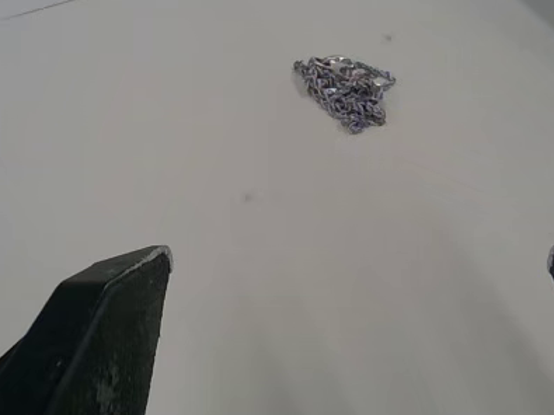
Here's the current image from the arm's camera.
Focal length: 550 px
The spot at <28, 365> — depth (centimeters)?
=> approximately 6.4 centimeters
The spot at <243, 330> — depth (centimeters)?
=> approximately 18.0 centimeters
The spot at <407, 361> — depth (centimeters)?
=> approximately 17.0 centimeters
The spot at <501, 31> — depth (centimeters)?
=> approximately 25.0 centimeters
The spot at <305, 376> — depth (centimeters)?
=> approximately 17.0 centimeters
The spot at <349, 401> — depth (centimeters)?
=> approximately 16.5 centimeters
